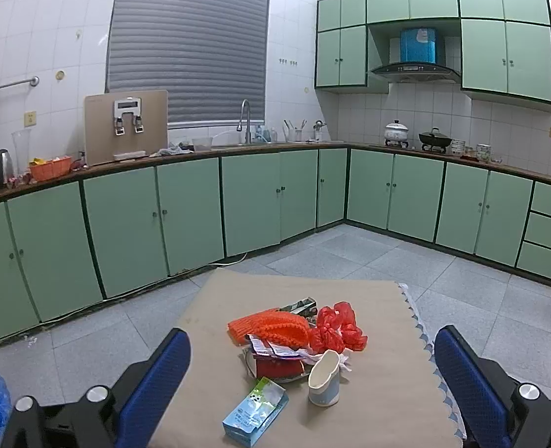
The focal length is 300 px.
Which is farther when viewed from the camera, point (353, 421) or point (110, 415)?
point (353, 421)

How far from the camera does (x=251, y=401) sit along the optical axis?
0.414 m

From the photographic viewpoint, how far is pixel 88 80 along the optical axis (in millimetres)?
1582

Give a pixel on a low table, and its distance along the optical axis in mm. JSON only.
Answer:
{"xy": [362, 444], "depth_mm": 344}

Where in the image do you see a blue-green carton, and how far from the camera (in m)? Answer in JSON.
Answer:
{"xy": [255, 412], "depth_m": 0.394}

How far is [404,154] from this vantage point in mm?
2301

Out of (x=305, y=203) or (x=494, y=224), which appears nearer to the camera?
(x=494, y=224)

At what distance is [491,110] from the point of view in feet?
6.677

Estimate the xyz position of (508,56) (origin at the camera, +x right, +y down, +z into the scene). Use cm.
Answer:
(167.0, -131.3, 149.4)

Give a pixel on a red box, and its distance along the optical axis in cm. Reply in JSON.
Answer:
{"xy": [276, 365], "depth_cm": 46.4}

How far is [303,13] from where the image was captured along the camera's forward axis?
2585 millimetres

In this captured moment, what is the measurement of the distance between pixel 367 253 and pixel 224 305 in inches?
68.95

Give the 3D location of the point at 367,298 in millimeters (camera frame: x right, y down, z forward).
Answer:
(235, 190, 737)

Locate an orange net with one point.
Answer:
(270, 327)

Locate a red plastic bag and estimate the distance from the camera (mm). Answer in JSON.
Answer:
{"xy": [338, 328], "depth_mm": 526}

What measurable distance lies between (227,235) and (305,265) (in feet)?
1.892

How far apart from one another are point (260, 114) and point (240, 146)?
593mm

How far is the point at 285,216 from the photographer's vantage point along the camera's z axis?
2350mm

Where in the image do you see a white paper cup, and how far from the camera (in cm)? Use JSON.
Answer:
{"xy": [326, 379], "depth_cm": 40.4}

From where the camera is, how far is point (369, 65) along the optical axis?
247.9 centimetres

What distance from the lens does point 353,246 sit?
94.15 inches

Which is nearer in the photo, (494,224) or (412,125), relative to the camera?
(494,224)

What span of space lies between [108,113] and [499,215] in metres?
2.703
